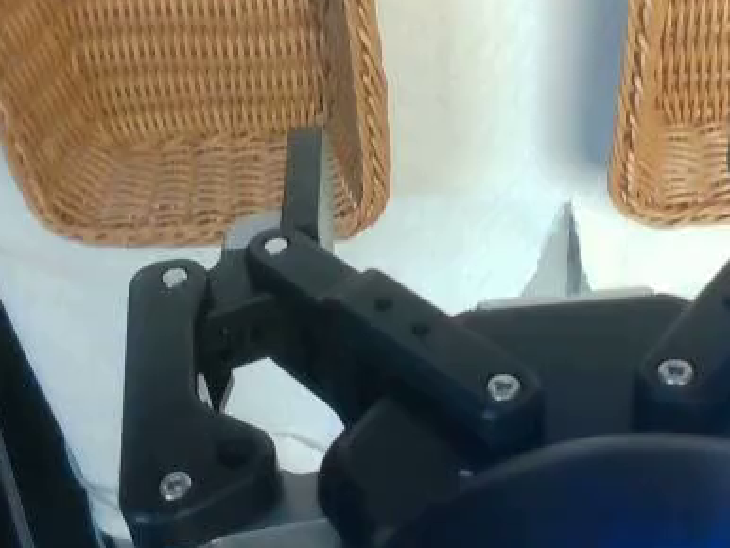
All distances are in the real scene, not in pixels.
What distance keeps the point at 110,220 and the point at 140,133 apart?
0.054m

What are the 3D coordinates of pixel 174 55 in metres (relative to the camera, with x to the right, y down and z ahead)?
(-0.102, -0.117, 0.623)

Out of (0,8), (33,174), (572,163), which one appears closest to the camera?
(0,8)

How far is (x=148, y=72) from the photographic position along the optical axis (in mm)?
631

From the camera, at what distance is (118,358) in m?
0.826

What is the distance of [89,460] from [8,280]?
0.199 meters

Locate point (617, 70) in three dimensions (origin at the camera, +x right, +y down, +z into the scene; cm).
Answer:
(13.8, -11.1, 62.8)

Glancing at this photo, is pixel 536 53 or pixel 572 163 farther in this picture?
pixel 572 163

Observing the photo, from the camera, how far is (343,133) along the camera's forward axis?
2.051 feet

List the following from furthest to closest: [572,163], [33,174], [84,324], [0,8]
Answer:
[84,324], [572,163], [33,174], [0,8]

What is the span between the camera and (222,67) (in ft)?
2.056

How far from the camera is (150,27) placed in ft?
2.004

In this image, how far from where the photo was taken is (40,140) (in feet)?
2.029

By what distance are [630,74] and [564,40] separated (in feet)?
0.216

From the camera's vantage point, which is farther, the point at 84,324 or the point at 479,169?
the point at 84,324

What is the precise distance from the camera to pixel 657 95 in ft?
2.042

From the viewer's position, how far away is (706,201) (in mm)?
615

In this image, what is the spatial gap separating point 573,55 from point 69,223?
29.2 centimetres

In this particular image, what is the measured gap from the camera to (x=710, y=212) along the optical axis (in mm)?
613

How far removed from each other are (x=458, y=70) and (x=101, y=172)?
20.9 cm

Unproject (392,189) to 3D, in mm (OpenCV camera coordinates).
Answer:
(17, -51, 696)

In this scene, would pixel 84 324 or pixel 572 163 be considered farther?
pixel 84 324

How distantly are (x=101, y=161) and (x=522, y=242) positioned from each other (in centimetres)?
26.1
